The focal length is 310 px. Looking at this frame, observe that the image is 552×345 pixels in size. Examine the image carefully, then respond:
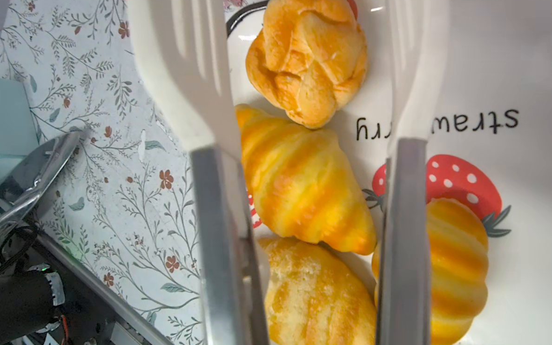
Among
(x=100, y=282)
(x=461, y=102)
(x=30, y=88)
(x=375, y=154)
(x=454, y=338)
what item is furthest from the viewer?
(x=30, y=88)

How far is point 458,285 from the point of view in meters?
0.158

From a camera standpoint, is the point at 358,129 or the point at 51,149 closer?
the point at 358,129

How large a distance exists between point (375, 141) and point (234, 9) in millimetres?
174

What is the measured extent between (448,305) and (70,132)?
0.402 metres

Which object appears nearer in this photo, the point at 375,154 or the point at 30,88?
the point at 375,154

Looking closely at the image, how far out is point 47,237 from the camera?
1.391 ft

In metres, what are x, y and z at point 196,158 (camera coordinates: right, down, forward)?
(-0.016, -0.003, 0.068)

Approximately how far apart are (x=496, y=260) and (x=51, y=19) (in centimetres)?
53.5

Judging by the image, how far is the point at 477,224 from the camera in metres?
0.175

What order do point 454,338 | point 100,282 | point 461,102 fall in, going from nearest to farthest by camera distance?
point 454,338
point 461,102
point 100,282

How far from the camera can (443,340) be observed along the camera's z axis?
0.167 meters

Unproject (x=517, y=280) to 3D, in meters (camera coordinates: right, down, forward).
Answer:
(0.153, 0.064, 0.176)

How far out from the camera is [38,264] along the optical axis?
416mm

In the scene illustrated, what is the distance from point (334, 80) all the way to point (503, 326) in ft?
0.604

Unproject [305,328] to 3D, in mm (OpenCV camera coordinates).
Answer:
(21, 94, 202)

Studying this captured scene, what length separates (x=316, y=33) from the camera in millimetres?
192

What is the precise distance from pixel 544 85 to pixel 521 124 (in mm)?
25

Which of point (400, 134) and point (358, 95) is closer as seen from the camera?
point (400, 134)

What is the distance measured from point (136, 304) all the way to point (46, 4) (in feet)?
1.191

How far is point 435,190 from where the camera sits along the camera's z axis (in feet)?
0.662

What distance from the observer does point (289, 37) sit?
211 mm

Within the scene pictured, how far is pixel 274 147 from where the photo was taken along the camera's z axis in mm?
214
